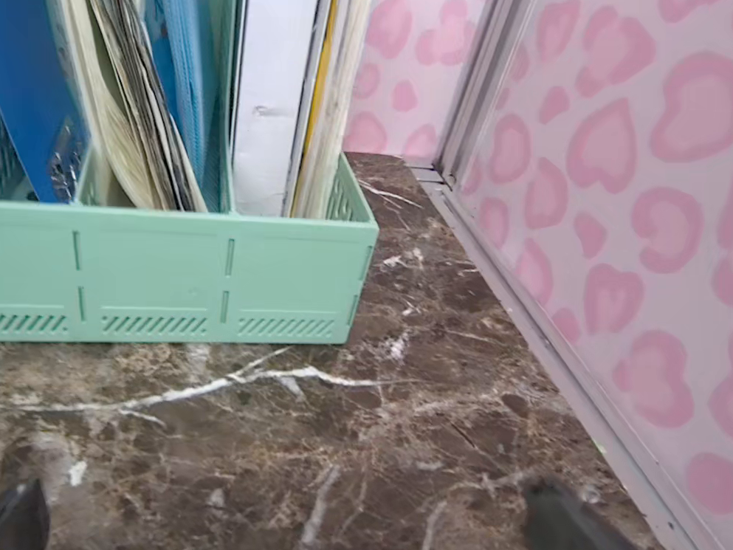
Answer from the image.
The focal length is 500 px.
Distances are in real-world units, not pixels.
Query: Straight-line distance, the spot at (199, 208) to the spot at (257, 524)? Answer in a sentence.
Result: distance from the spot at (199, 208) to the spot at (257, 524) is roughly 16.2cm
Query: What's the camera depth reading for the spot at (66, 397)? Answer in a sentence.
Result: Seen from the camera, the spot at (66, 397) lies at a depth of 25.0cm.
Query: Find how much deeper the spot at (593, 248) is than the spot at (199, 208) in this image. Answer in a sentence.
Result: Subtracting the depth of the spot at (199, 208) from that of the spot at (593, 248) gives 17.4cm.
Query: what is distance between the spot at (593, 248) and the spot at (631, 5)
Answer in a sentence.
Result: The segment joining the spot at (593, 248) and the spot at (631, 5) has a length of 18.5cm.
Query: How far does the spot at (98, 245) sit from the spot at (66, 397)? Answer in a sentence.
Result: From the spot at (66, 397) to the spot at (98, 245) it is 7.9cm.
